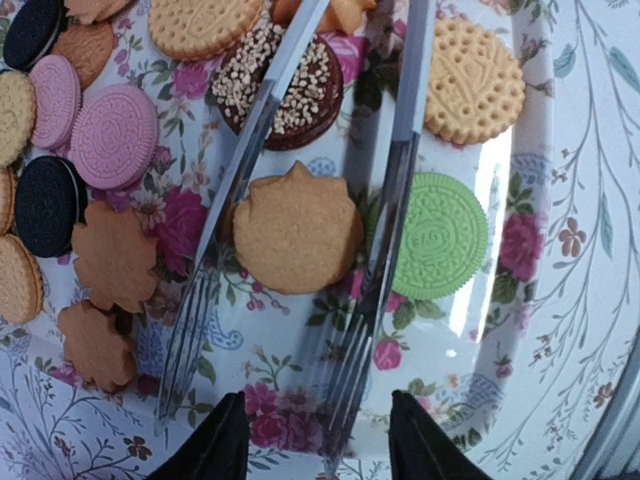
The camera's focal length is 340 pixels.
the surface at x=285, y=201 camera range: 10.2 cm.
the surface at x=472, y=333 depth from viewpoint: 12.2 cm.
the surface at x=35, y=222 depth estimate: 11.9 cm.
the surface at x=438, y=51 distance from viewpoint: 10.1 cm.
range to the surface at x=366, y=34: 11.3 cm.
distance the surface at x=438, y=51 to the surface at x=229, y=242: 10.2 cm.
